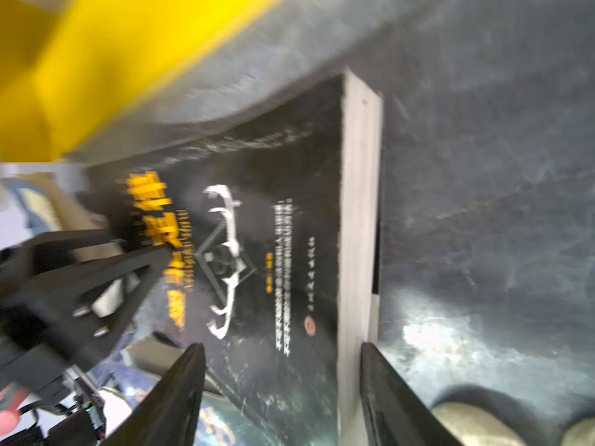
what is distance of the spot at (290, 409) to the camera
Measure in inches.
4.7
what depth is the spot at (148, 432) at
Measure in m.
0.056
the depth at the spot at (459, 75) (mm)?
98
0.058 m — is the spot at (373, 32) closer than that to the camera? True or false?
False
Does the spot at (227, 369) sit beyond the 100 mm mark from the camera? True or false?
True
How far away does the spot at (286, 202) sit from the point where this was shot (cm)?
10.6
